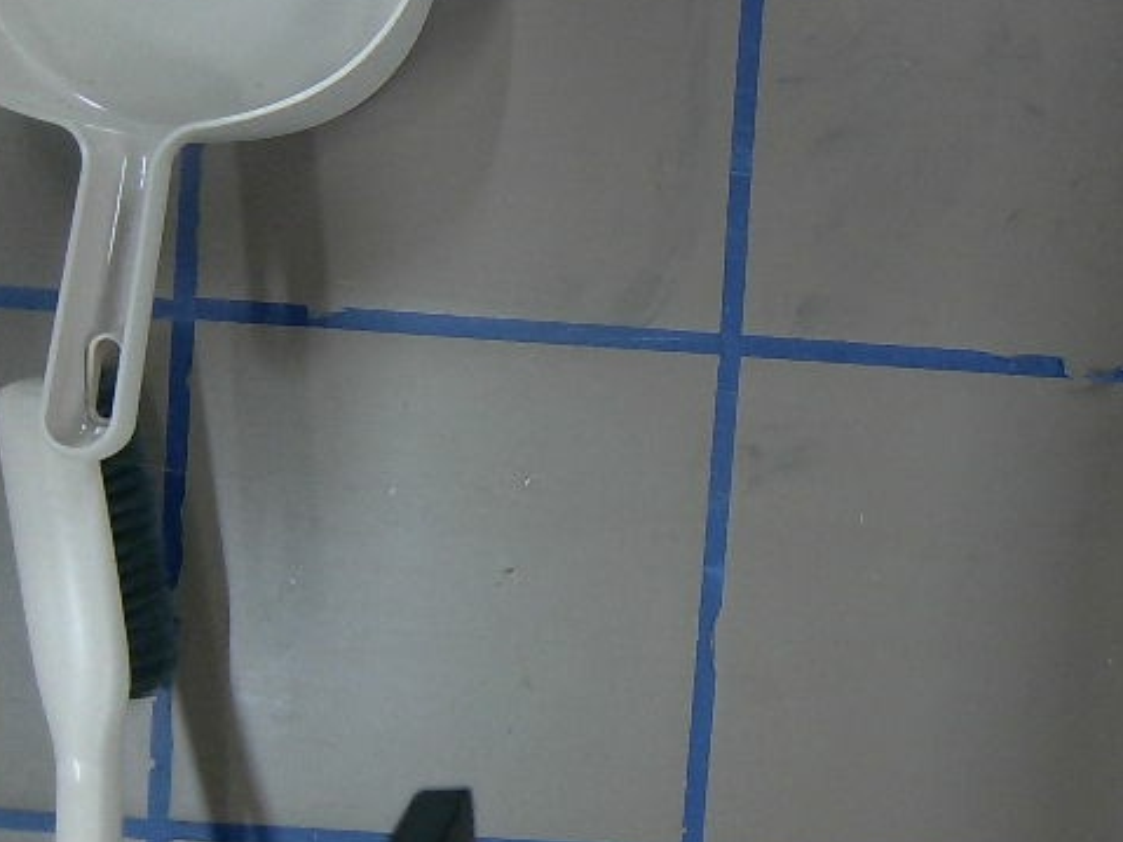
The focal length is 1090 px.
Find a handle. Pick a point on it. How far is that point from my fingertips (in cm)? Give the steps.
Where the fingertips would meet: at (802, 810), depth ~ 16.0 cm
Handle: at (99, 334), depth ~ 40.8 cm
Ahead = object depth - fingertip depth = 40.8 - 16.0 = 24.8 cm
Right of the fingertips ~ -24.5 cm
Down from the fingertips ~ -8.9 cm
Straight-line distance = sqrt(ahead**2 + right**2 + down**2) = sqrt(24.8**2 + (-24.5)**2 + (-8.9)**2) = 36.0 cm
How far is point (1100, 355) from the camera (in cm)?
49.6
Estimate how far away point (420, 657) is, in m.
0.496
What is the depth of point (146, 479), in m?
0.482
